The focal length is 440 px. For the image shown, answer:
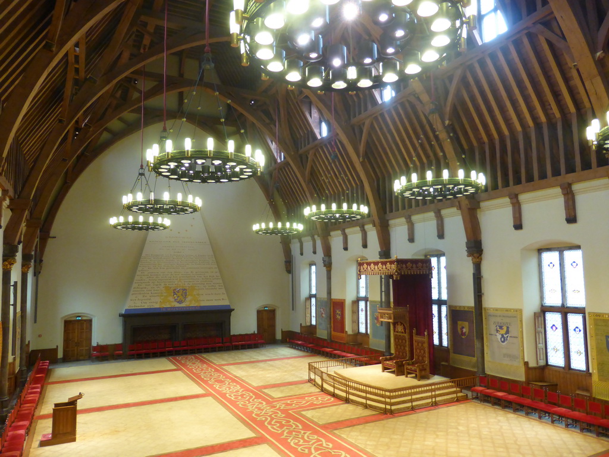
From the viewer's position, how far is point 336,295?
1939 cm

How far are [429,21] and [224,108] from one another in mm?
18333

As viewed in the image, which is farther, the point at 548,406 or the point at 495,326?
the point at 495,326

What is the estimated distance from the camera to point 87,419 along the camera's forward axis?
34.6 feet

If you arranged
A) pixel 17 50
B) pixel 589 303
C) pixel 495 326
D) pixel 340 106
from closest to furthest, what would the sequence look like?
pixel 17 50 < pixel 589 303 < pixel 495 326 < pixel 340 106

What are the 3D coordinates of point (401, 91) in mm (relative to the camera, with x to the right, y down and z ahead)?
(2770, -3905, 12641)

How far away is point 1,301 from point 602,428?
14.3m

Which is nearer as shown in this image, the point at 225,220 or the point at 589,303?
the point at 589,303

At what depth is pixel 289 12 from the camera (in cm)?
405

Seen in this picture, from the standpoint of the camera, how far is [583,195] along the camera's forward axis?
10125mm

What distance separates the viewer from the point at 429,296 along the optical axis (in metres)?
13.8

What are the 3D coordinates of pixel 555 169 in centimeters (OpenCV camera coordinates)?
(605, -142, 1068)

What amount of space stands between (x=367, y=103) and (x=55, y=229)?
1370 centimetres

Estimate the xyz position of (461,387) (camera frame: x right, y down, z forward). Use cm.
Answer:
(434, 438, 1225)

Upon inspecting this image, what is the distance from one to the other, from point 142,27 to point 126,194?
7864mm

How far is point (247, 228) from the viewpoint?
73.3 ft

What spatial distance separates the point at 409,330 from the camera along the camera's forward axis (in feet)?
44.8

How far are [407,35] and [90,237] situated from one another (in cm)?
1791

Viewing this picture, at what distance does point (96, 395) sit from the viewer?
1280 cm

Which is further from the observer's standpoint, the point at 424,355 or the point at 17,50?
the point at 424,355

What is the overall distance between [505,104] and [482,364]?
6.94m

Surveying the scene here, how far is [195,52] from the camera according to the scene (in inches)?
750

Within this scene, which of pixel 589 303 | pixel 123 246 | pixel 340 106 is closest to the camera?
pixel 589 303
